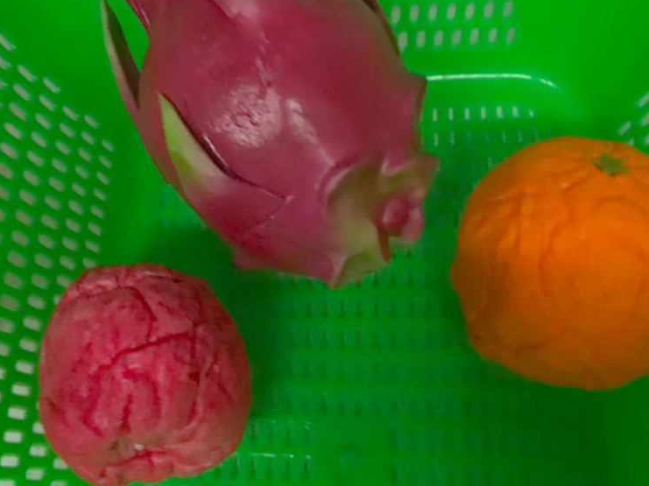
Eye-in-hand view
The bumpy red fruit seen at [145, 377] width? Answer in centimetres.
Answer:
I'd say 6.4 cm.
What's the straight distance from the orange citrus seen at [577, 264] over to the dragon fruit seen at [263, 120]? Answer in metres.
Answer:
My estimate is 0.096 m.
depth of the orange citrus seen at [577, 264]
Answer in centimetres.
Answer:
Looks like 16.3 cm.
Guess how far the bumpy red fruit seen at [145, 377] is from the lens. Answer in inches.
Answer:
It's about 6.8 in away.
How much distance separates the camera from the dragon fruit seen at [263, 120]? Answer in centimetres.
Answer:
Roughly 17.1 cm.
